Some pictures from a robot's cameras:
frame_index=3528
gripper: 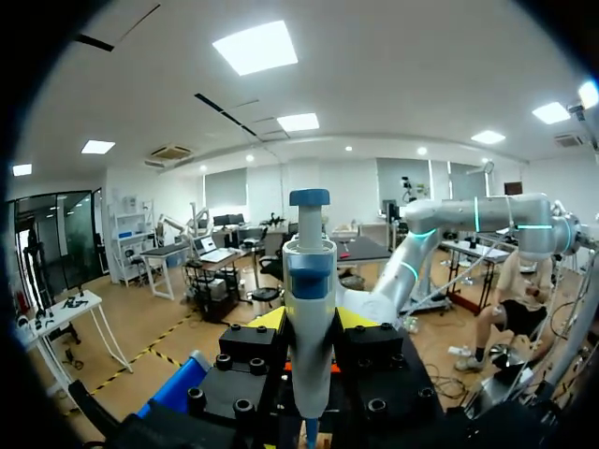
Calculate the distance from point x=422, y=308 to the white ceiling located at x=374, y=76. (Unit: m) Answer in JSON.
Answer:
{"value_m": 2.62}
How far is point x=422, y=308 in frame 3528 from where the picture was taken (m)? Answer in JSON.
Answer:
{"value_m": 1.92}
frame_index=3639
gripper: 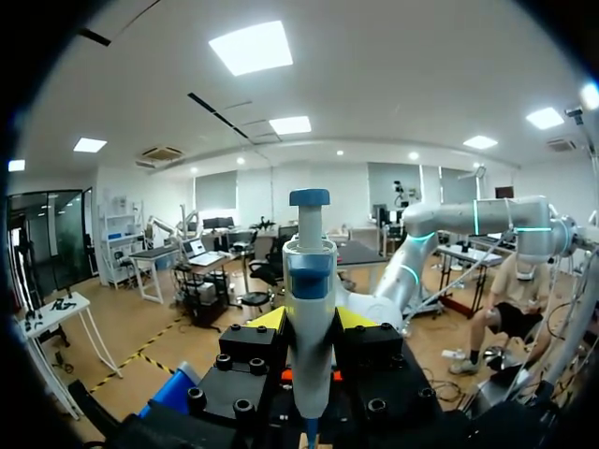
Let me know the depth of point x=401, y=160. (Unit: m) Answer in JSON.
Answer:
{"value_m": 4.66}
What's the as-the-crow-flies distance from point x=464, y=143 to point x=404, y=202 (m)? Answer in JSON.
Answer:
{"value_m": 2.63}
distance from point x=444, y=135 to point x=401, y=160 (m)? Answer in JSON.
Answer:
{"value_m": 1.97}
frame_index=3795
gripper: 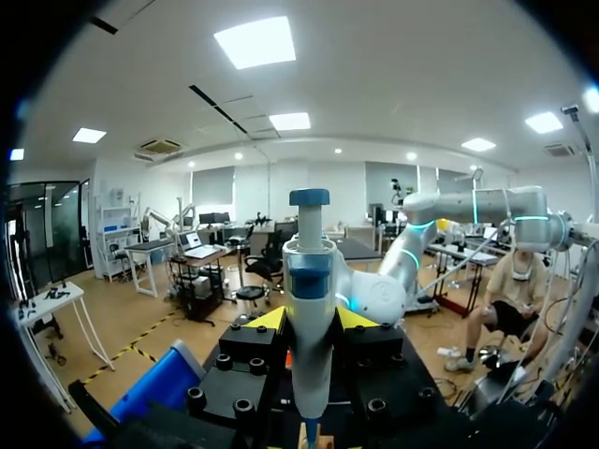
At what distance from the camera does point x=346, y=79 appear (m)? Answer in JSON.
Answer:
{"value_m": 1.64}
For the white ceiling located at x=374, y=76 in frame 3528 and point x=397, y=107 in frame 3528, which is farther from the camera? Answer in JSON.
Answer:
{"value": "point x=397, y=107 in frame 3528"}
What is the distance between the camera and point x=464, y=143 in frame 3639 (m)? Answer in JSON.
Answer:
{"value_m": 2.84}
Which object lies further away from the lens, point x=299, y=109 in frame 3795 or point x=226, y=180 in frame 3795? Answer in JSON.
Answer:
{"value": "point x=226, y=180 in frame 3795"}
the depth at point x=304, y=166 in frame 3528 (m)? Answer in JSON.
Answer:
{"value_m": 5.17}
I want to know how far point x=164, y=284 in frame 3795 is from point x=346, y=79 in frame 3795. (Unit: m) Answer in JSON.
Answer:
{"value_m": 4.00}
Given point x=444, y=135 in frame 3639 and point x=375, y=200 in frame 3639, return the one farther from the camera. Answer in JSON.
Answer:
{"value": "point x=375, y=200 in frame 3639"}
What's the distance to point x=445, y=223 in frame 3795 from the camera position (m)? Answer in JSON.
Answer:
{"value_m": 3.79}
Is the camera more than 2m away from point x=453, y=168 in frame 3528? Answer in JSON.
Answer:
{"value": true}
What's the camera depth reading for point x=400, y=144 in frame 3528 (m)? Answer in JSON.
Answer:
{"value_m": 3.66}
